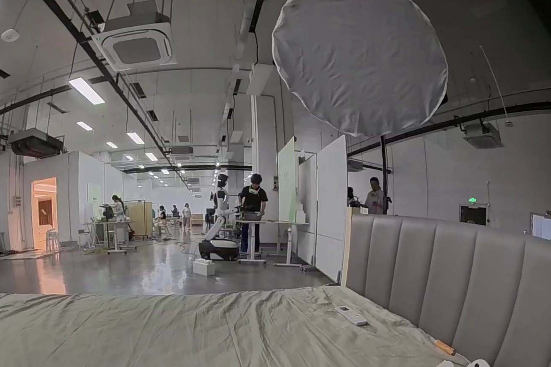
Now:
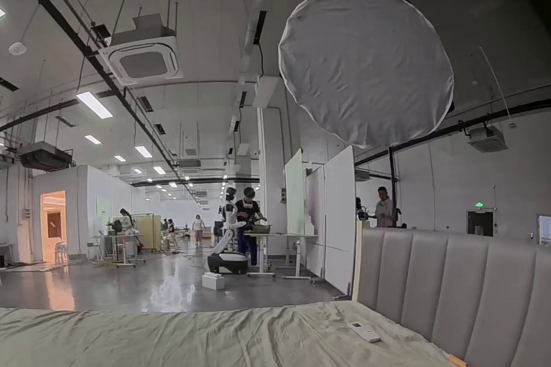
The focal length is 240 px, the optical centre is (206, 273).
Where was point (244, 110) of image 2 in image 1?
[238, 98]
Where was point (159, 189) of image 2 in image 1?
[151, 176]
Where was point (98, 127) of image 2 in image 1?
[90, 113]
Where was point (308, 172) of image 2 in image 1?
[300, 160]
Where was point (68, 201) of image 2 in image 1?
[59, 188]
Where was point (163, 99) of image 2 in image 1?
[157, 86]
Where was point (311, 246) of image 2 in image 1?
[302, 234]
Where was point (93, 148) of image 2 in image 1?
[85, 135]
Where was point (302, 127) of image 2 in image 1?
[296, 116]
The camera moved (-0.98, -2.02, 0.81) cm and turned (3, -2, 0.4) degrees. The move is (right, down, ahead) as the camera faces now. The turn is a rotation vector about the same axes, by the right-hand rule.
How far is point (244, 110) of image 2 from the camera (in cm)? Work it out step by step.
Match in image 1: (238, 98)
Lens distortion: too large to triangulate
Depth ≈ 588.3 cm
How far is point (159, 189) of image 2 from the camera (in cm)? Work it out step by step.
Match in image 1: (151, 176)
Lens distortion: too large to triangulate
Depth ≈ 734.0 cm
